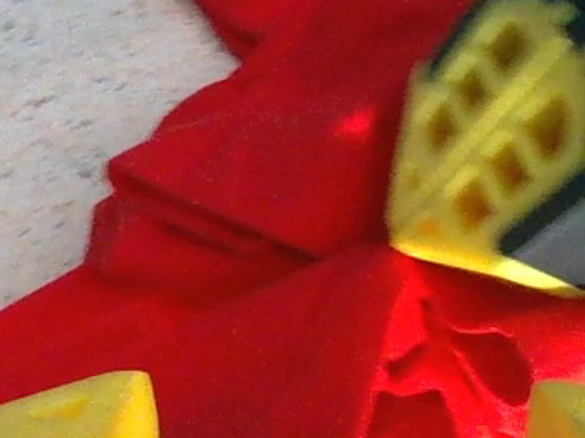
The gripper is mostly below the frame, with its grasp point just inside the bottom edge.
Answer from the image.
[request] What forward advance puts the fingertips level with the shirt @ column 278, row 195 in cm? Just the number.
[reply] 7.8
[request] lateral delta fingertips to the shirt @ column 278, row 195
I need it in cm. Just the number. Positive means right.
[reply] -1.5
